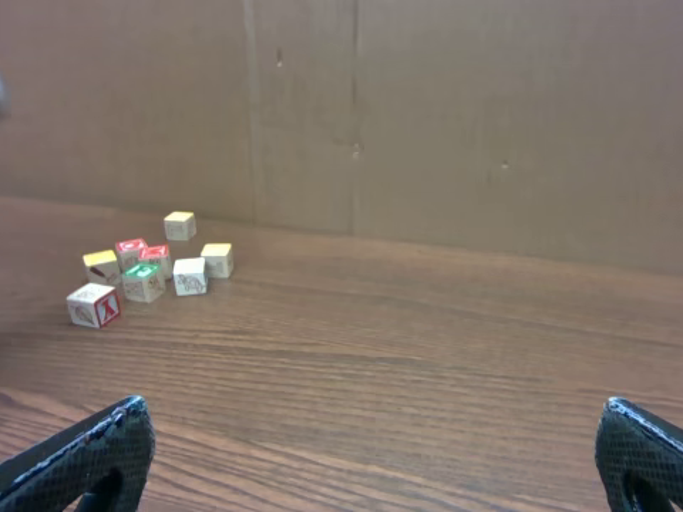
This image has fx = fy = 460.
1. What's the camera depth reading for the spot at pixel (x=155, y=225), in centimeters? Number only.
68.6
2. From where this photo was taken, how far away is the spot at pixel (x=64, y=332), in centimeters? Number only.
44.6
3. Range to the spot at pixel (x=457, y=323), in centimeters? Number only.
45.1
